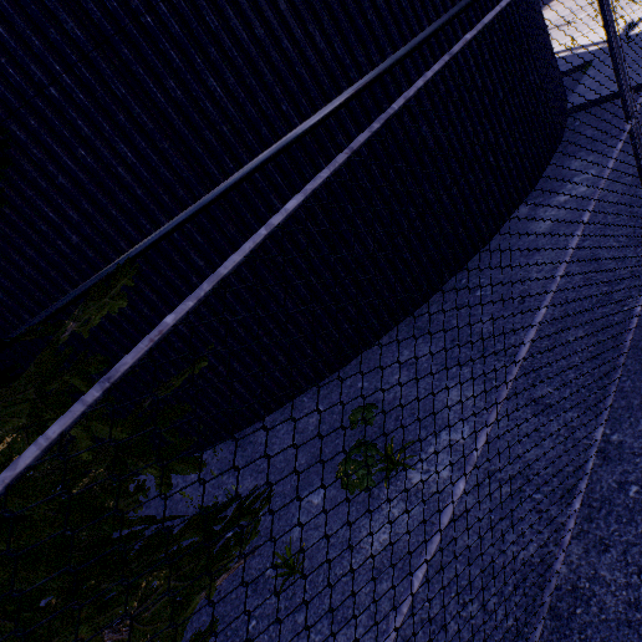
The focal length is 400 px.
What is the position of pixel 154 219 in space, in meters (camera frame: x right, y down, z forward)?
(-1.90, -1.17, 4.42)

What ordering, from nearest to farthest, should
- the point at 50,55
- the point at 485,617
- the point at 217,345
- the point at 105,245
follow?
the point at 485,617
the point at 50,55
the point at 105,245
the point at 217,345

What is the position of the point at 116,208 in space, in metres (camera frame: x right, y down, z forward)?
(-2.28, -1.26, 4.29)

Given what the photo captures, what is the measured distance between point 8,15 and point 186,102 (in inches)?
65.0

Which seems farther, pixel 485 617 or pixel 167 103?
pixel 167 103

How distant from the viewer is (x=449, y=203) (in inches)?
220

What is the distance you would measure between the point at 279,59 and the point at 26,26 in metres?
2.38

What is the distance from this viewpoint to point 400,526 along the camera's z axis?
145 inches

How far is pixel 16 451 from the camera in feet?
10.9

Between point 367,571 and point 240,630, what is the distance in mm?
1337

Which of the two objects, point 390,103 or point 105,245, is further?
point 390,103

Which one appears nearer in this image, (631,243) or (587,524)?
(587,524)

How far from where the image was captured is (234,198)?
450cm

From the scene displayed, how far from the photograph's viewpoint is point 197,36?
12.5ft

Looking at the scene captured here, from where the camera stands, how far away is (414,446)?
419 centimetres

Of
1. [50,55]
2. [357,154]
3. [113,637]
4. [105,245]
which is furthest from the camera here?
[357,154]

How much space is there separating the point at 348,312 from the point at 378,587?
311 centimetres

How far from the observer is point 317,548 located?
397 centimetres

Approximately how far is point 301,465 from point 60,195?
4.07m

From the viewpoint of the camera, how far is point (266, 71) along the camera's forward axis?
4128 mm

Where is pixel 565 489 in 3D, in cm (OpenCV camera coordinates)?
(185, 127, 318)

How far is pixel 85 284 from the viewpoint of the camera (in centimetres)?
465

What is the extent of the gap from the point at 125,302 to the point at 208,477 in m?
2.89
